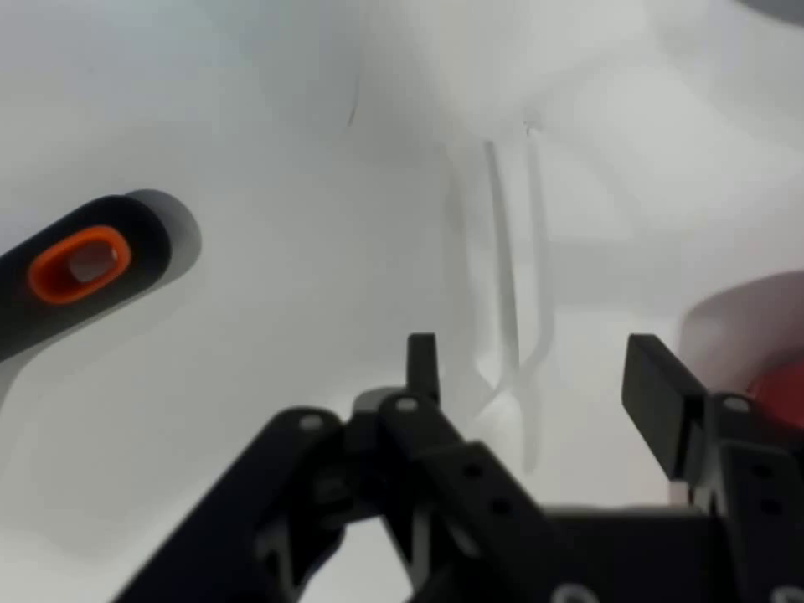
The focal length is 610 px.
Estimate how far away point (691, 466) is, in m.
0.130
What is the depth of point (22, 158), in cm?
23.9
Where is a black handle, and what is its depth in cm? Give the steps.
Pixel: (28, 296)
Edges: (7, 253), (52, 335)
Size in the image = sqrt((52 - 7)**2 + (335 - 253)**2) = 94 px
True size ~ 3.4 cm
Depth = focal length * true size / size in the image = 610 * 3.4 / 94 = 22.1 cm
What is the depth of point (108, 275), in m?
0.226
